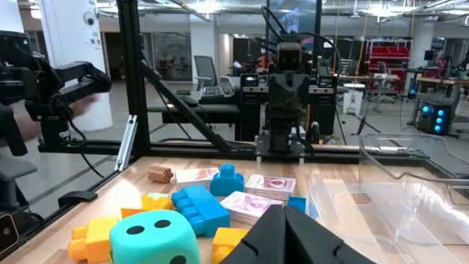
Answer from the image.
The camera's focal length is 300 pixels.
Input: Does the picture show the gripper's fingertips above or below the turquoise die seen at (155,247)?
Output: above
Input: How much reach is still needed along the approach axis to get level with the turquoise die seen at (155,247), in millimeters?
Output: around 143 mm
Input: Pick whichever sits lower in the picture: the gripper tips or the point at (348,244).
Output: the point at (348,244)
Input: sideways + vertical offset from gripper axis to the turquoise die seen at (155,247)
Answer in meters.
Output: left by 0.106 m, down by 0.116 m
